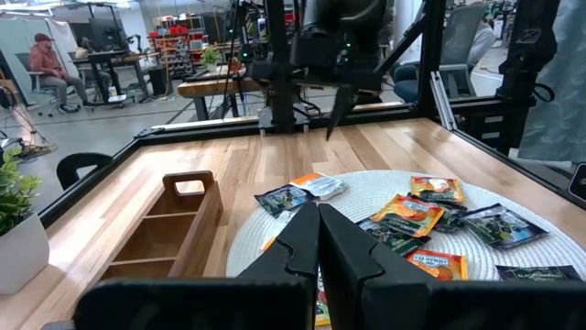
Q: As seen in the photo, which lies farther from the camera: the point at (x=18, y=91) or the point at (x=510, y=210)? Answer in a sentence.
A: Measured from the camera, the farther of the point at (x=18, y=91) and the point at (x=510, y=210) is the point at (x=18, y=91).
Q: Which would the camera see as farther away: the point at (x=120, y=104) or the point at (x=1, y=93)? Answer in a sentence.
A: Between the point at (x=1, y=93) and the point at (x=120, y=104), the one that lies farther from the camera is the point at (x=120, y=104).
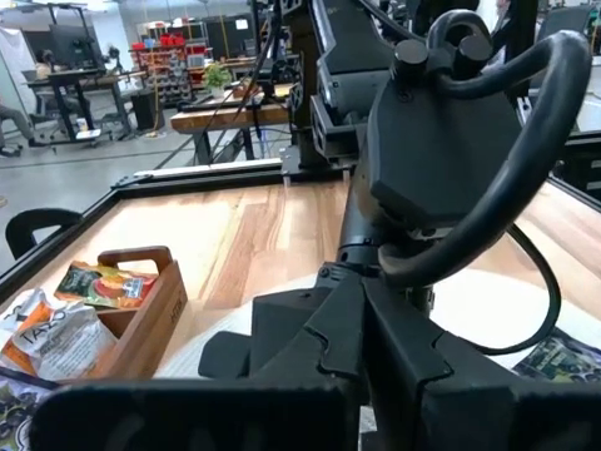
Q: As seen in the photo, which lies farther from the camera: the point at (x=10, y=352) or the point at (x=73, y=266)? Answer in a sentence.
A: Measured from the camera, the farther of the point at (x=10, y=352) and the point at (x=73, y=266) is the point at (x=73, y=266).
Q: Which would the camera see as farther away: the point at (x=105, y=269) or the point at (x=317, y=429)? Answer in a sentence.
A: Between the point at (x=317, y=429) and the point at (x=105, y=269), the one that lies farther from the camera is the point at (x=105, y=269).
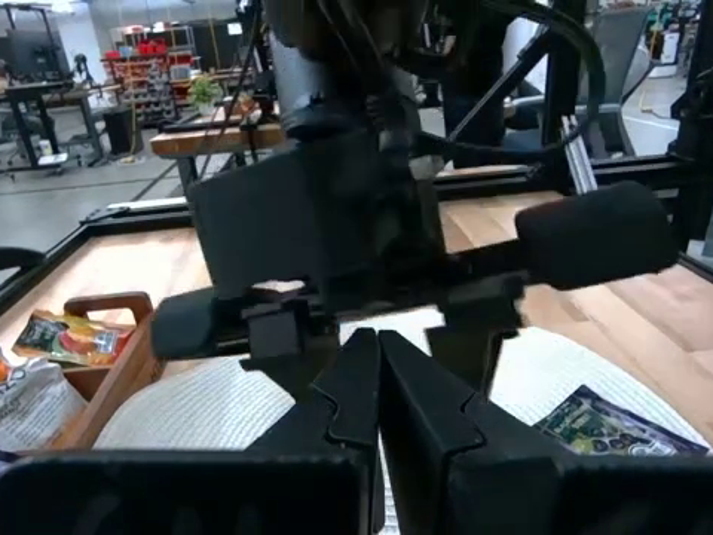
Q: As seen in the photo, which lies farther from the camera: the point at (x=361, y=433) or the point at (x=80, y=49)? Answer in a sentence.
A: Measured from the camera, the farther of the point at (x=361, y=433) and the point at (x=80, y=49) is the point at (x=80, y=49).
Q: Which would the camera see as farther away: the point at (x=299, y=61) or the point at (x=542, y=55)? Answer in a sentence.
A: Between the point at (x=542, y=55) and the point at (x=299, y=61), the one that lies farther from the camera is the point at (x=542, y=55).
